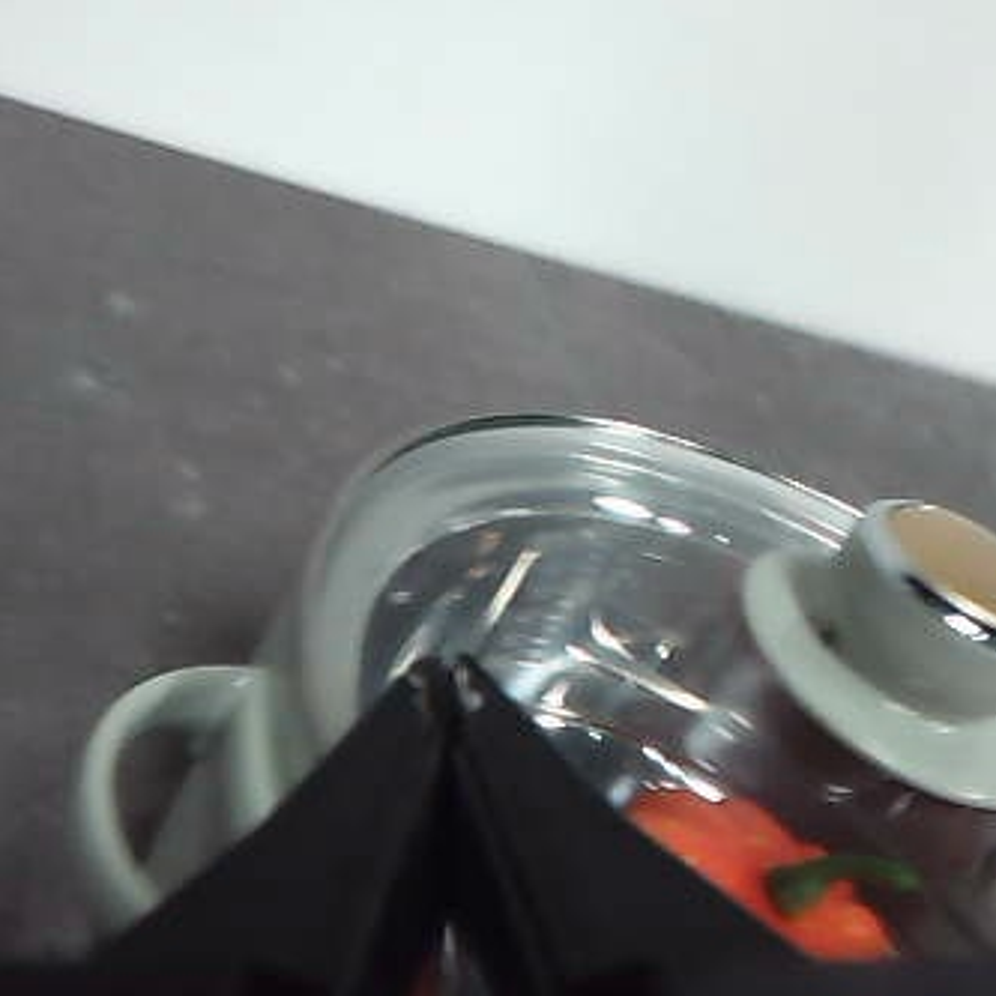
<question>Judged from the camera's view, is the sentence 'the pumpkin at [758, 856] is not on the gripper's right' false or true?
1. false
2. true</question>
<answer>1. false</answer>
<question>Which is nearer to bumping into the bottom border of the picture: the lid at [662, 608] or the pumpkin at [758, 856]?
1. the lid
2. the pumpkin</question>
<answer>2. the pumpkin</answer>
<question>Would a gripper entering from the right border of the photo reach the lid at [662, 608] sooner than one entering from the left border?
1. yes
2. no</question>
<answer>1. yes</answer>
